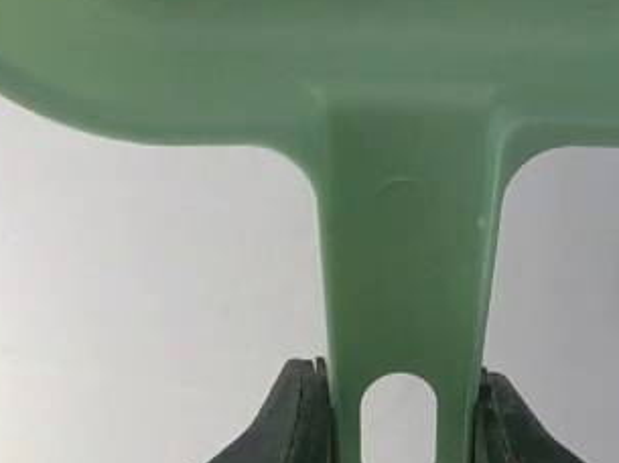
> the depth at pixel (x=230, y=193)? Use centimeters.
Roughly 21.5 centimeters.
> Compute the depth of pixel (x=281, y=193) in camera coordinates. Use centimeters.
Around 21.0 centimeters.
> Would pixel (x=551, y=321) be farther from the viewpoint than pixel (x=45, y=271)?
no
> At what distance from the camera does pixel (x=250, y=293) appear? Use centimeters.
Pixel (x=250, y=293) sits about 22.4 centimeters away.
> What is the distance between the camera and pixel (x=593, y=173)? Use centimeters.
The depth is 18.5 centimeters.
> Judging from the image, how far is pixel (x=250, y=293) from pixel (x=281, y=193)? Use centimeters.
approx 3.1 centimeters
> i need the depth for pixel (x=250, y=230)
Use centimeters.
21.7 centimeters or so.
